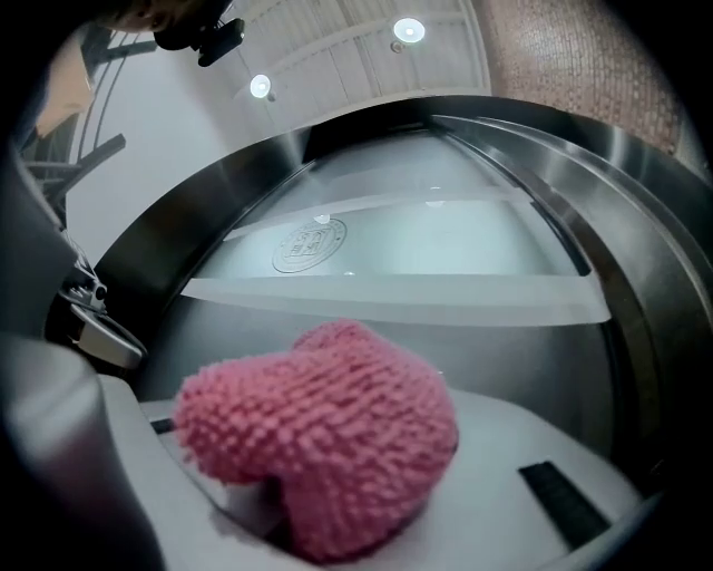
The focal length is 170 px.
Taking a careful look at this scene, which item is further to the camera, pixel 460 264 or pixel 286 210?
pixel 286 210

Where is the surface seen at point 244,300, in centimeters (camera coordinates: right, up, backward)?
(-15.9, -2.2, -21.3)

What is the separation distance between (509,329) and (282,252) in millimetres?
298

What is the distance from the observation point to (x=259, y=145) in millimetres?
577

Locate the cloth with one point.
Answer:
[323, 435]

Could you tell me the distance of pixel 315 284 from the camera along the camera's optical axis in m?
0.19

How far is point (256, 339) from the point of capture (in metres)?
0.16

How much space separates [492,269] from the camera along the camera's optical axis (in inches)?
5.19

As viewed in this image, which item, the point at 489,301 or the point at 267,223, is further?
the point at 267,223

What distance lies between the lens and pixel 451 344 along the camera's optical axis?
10.9 centimetres

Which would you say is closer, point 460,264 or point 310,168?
point 460,264

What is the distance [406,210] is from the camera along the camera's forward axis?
0.23m

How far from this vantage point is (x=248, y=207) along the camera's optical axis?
1.726 feet

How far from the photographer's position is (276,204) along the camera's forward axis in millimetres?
459

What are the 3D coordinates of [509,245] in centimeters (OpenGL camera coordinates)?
(16.4, 4.2, -14.0)

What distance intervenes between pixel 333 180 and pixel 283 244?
295 millimetres

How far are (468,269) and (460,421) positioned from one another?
0.411 ft

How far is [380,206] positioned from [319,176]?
15.94 inches
